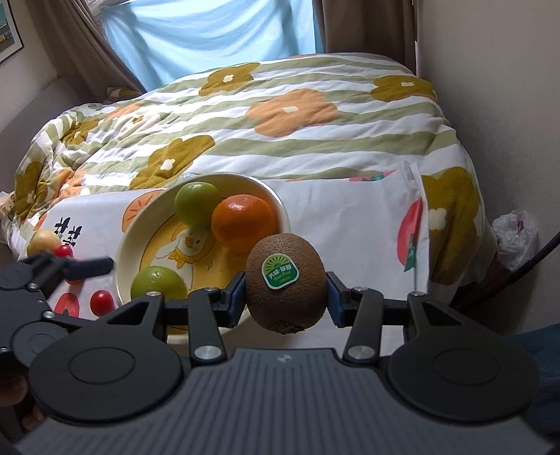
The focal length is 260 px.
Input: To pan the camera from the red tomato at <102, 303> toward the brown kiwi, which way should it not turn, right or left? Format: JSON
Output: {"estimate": "left"}
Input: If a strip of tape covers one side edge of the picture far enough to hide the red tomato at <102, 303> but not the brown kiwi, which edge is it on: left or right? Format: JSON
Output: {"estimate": "left"}
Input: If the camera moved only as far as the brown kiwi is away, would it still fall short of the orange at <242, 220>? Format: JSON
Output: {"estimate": "yes"}
